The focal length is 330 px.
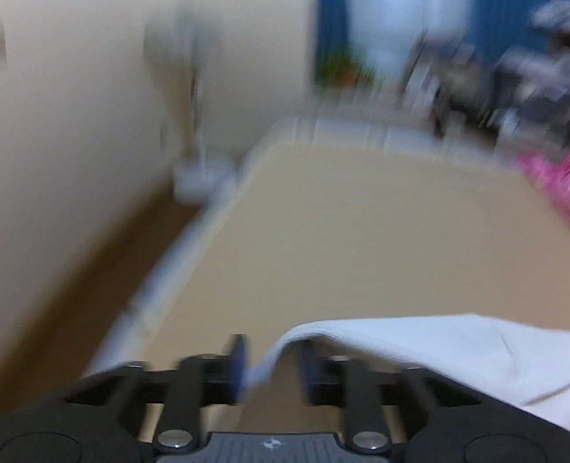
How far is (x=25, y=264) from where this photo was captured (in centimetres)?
103.5

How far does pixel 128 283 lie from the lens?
1.30 metres

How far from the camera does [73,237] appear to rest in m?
1.29

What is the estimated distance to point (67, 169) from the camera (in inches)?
47.54

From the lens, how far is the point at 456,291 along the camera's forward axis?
24.22 inches

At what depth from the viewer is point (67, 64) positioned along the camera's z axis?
3.477 feet

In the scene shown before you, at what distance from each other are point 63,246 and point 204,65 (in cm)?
122.6

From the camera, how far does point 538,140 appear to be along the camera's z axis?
5.435 ft

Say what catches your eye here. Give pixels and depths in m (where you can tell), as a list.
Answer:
- standing fan (194, 99): 1.831 m
- white garment (440, 348)
- tan table (351, 232): 0.770 m

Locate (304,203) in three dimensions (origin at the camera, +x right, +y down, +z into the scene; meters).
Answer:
(0.052, -0.074, 0.876)

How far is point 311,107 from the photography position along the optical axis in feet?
6.51

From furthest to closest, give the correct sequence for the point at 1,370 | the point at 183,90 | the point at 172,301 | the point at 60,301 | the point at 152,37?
the point at 183,90, the point at 152,37, the point at 60,301, the point at 1,370, the point at 172,301

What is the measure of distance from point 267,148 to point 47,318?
3.790ft

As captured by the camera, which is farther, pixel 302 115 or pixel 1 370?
pixel 302 115

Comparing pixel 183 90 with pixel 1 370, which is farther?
pixel 183 90

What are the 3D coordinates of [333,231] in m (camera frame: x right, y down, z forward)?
(0.114, -0.001, 0.773)

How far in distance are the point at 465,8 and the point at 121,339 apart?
3.01 metres

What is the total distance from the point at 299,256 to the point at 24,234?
3.663 feet
